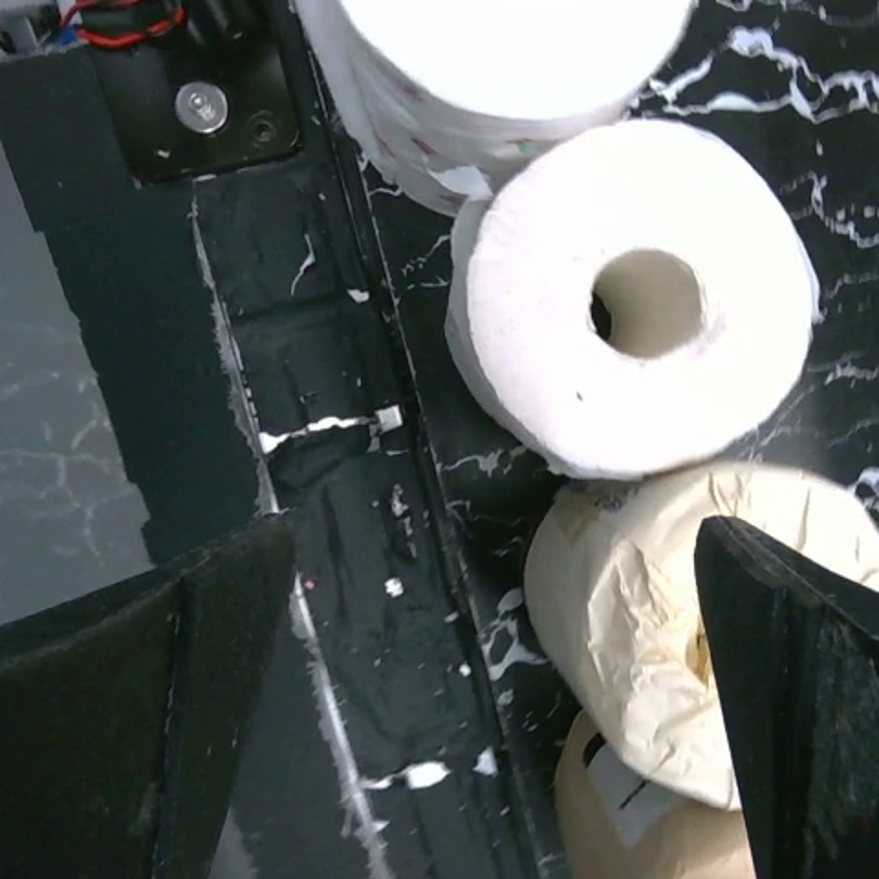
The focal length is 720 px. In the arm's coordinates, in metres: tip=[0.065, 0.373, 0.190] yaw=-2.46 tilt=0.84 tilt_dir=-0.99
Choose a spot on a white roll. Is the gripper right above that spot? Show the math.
White roll: at (649, 218)
Going straight down, the gripper lands at: (461, 467)
Gap right in the image ~ 0.053 m
Gap up in the image ~ 0.083 m
Image right, in the arm's axes = (cos(yaw), sin(yaw)) = (cos(-2.46), sin(-2.46)) = (-0.777, -0.630)
Image up, in the arm's axes = (-sin(yaw), cos(yaw)) = (0.630, -0.777)
Move = gap right * image right + gap up * image up = 0.053 * (-0.777, -0.630) + 0.083 * (0.630, -0.777) = (0.011, -0.098) m
Target = tip + move = (0.065, 0.373) + (0.011, -0.098) = (0.076, 0.275) m
Length of the move = sqrt(0.011**2 + (-0.098)**2) = 0.099 m
Lined up (within 0.02 m)? 0.099 >= 0.02, so no
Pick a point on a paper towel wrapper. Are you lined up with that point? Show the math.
Paper towel wrapper: at (612, 603)
Going straight down, the gripper lands at: (461, 467)
Gap right in the image ~ 0.040 m
Gap up in the image ~ -0.033 m
Image right, in the arm's axes = (cos(yaw), sin(yaw)) = (cos(-2.46), sin(-2.46)) = (-0.777, -0.630)
Image up, in the arm's axes = (-sin(yaw), cos(yaw)) = (0.630, -0.777)
Move = gap right * image right + gap up * image up = 0.040 * (-0.777, -0.630) + (-0.033) * (0.630, -0.777) = (-0.052, 0.000) m
Target = tip + move = (0.065, 0.373) + (-0.052, 0.000) = (0.013, 0.373) m
Length of the move = sqrt((-0.052)**2 + 0.000**2) = 0.052 m
Lined up (within 0.02 m)? 0.052 >= 0.02, so no
